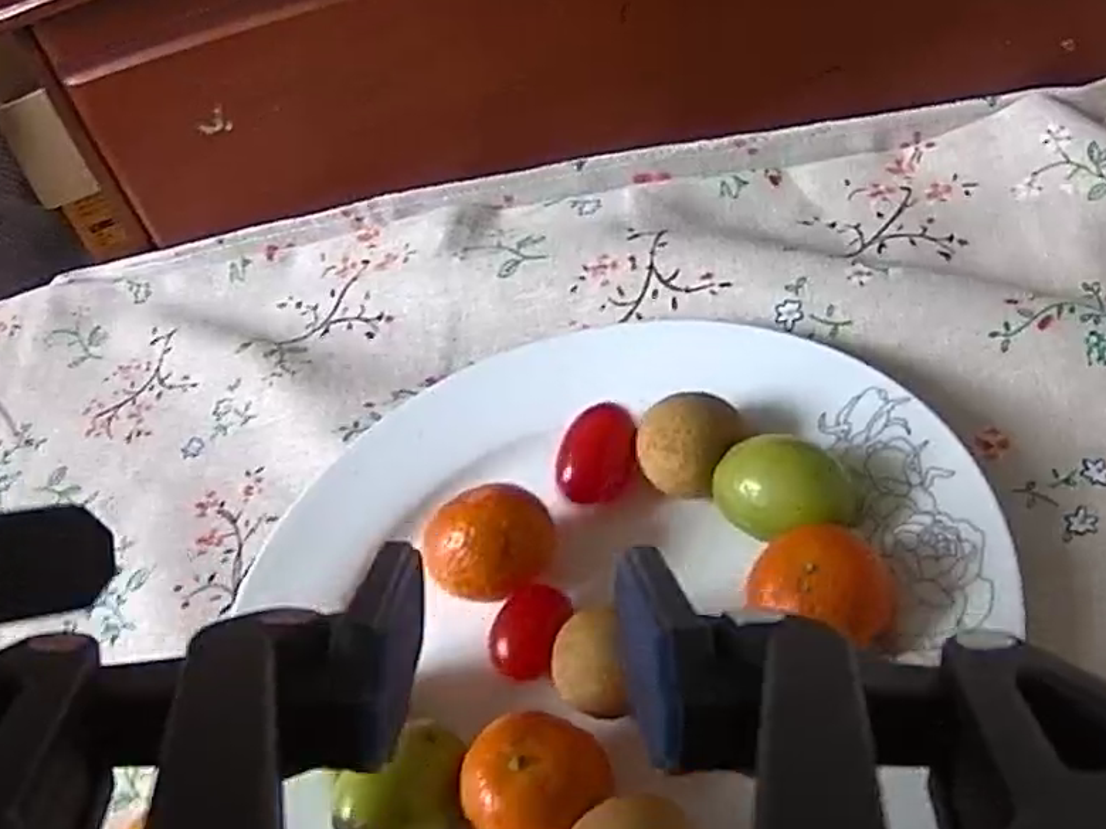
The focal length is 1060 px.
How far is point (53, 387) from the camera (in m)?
0.42
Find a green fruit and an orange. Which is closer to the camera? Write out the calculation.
Green fruit: pixel (774, 483), depth ≈ 24.5 cm
Orange: pixel (538, 771), depth ≈ 20.8 cm
Depths: 20.8 < 24.5
Closer to the camera: orange
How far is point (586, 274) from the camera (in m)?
0.35
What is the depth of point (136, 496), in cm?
35.8
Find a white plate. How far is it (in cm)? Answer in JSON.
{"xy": [498, 420], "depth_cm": 31.4}
